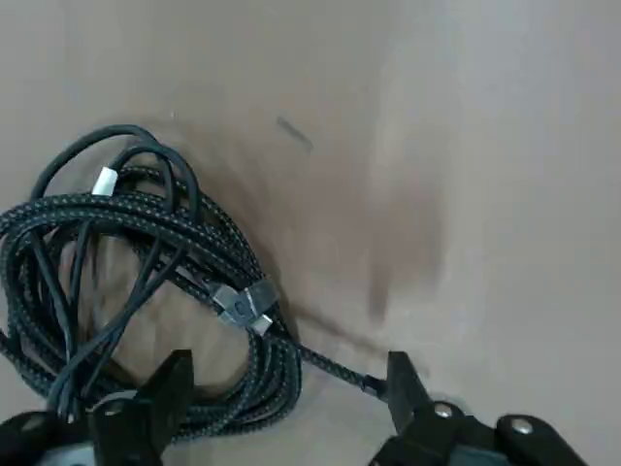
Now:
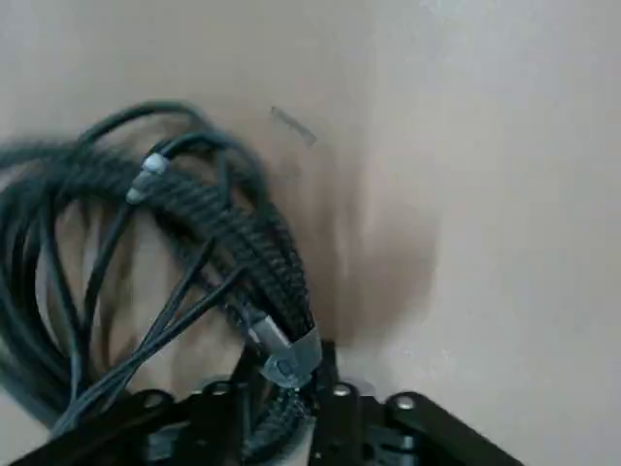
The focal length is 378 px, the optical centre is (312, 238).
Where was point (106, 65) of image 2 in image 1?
[141, 74]
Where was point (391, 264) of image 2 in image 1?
[373, 259]
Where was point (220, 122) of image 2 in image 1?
[235, 128]
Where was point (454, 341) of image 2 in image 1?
[423, 329]
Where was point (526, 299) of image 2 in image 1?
[486, 297]
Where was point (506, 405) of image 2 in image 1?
[465, 387]
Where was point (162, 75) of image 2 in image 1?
[188, 85]
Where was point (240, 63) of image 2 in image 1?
[254, 79]
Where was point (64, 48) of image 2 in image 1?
[107, 57]
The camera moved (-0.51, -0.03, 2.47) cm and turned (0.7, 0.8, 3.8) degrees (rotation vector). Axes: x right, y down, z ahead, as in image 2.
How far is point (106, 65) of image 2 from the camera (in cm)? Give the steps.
Same point in image 1: (141, 74)
Lens distortion: small
Corrected for the turn = (141, 74) rotated by (-0.7, -0.8, -3.8) degrees = (125, 90)
Disparity in y = 90 - 65 = 25 px
Pixels from centre = 90 - 238 = -148 px
Depth = (focal length · move down - pixels from centre · move ahead) / disparity = (378 · (-0.03) - (-148) · 2.47) / 25 = (-11.34 - (-365.56)) / 25 = 354.22 / 25 = 14.2 cm
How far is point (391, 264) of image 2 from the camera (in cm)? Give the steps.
Same point in image 1: (373, 259)
Lens distortion: small
Corrected for the turn = (373, 259) rotated by (-0.7, -0.8, -3.8) degrees = (369, 260)
Disparity in x = 369 - 391 = -22 px
Pixels from centre = 369 - 312 = 57 px
Depth = (focal length · move right - pixels from centre · move ahead) / disparity = (378 · (-0.51) - 57 · 2.47) / (-22) = (-192.78 - 140.79) / (-22) = -333.57 / (-22) = 15.2 cm
